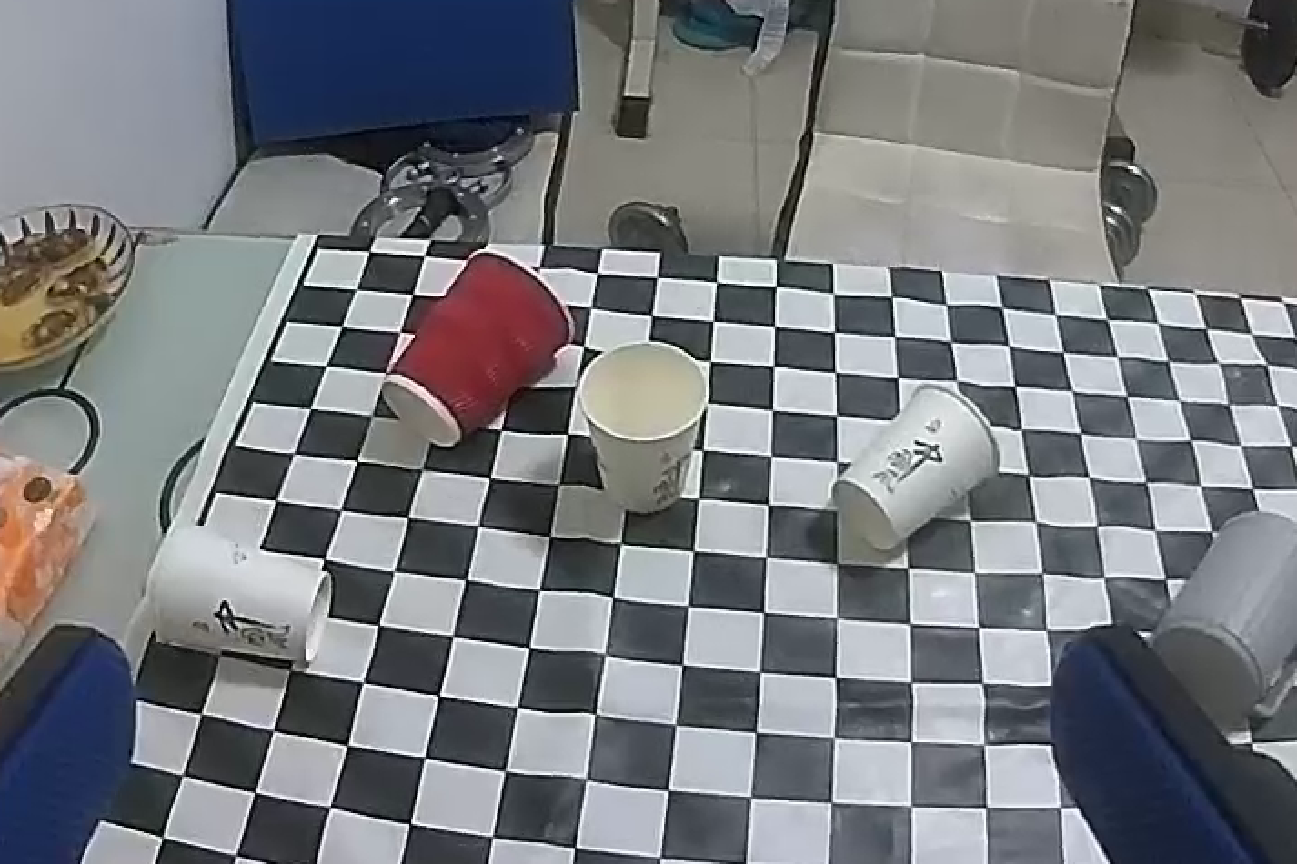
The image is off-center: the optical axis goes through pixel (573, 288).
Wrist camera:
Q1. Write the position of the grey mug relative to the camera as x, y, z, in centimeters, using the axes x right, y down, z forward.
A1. (37.3, 18.0, 54.5)

